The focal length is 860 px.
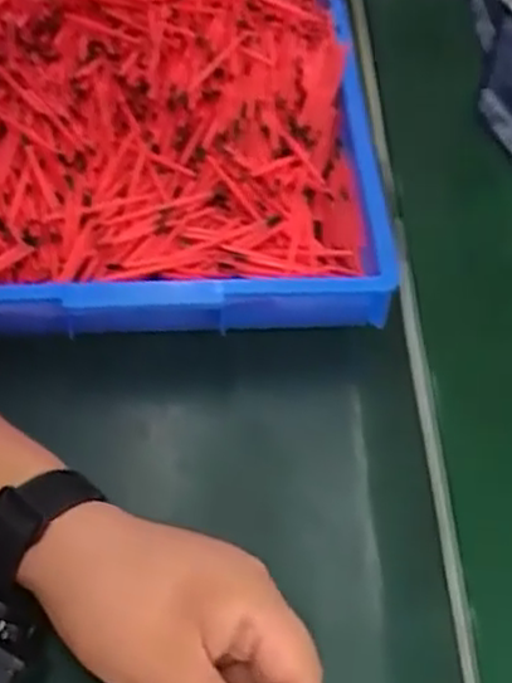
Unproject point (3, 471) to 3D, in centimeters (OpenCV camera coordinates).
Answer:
(-11.1, 5.7, 37.6)

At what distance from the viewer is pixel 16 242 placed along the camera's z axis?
51.4cm

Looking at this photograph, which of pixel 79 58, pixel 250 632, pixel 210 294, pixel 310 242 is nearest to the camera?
pixel 250 632

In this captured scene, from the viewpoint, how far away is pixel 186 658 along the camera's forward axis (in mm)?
334

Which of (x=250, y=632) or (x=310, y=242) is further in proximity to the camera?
(x=310, y=242)

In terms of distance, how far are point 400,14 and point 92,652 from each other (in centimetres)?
74.6

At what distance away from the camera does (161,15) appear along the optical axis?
23.69 inches

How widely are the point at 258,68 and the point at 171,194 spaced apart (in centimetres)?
10.4

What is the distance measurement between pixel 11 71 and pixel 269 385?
28.3 cm

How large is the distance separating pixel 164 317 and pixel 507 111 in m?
0.296

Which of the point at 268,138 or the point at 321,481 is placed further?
the point at 268,138

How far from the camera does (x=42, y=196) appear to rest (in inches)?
21.20

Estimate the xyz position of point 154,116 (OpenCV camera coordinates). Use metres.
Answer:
(-0.066, -0.146, 0.570)

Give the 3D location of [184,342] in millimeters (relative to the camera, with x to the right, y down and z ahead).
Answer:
(-43, 1, 513)

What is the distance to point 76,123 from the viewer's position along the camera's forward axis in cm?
56.4

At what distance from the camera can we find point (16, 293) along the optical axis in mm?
476

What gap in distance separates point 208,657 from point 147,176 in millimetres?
322

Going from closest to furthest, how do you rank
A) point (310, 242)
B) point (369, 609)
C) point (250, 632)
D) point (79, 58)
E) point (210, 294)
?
point (250, 632), point (369, 609), point (210, 294), point (310, 242), point (79, 58)

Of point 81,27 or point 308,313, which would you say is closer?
point 308,313

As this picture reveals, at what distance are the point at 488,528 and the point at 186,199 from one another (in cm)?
32.9

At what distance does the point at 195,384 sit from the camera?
1.679 ft

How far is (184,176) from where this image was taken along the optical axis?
55.6 centimetres

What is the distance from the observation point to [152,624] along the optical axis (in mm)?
337
